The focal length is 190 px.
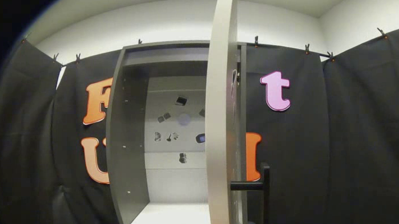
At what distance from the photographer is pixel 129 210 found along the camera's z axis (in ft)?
1.520

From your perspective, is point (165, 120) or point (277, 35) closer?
point (165, 120)

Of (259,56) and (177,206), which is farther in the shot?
(259,56)

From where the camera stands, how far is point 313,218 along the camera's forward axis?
0.822 metres

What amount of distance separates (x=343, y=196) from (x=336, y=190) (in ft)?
0.230

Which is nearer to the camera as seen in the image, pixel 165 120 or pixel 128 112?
pixel 128 112

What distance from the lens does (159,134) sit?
747mm

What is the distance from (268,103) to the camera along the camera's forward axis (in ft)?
3.495

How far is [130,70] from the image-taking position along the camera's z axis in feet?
1.899

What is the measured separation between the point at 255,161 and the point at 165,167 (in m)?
0.538

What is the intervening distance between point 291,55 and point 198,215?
1226 millimetres

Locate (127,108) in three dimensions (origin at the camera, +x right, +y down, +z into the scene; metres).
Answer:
(-0.232, -0.024, 0.570)

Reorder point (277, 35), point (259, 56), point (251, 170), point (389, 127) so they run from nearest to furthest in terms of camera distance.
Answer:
point (389, 127), point (251, 170), point (259, 56), point (277, 35)

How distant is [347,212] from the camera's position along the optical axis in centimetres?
67.0

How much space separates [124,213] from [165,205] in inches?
9.40

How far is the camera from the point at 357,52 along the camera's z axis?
2.702 ft

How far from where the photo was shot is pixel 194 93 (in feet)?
2.617

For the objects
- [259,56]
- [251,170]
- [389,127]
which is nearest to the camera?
[389,127]

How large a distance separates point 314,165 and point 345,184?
0.817ft

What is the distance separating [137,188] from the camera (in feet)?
1.907

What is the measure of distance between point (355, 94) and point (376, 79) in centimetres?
19.5

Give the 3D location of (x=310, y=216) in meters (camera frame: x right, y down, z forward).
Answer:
(0.668, 0.738, 0.830)

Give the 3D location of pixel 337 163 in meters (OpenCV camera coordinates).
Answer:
(0.822, 0.325, 0.858)
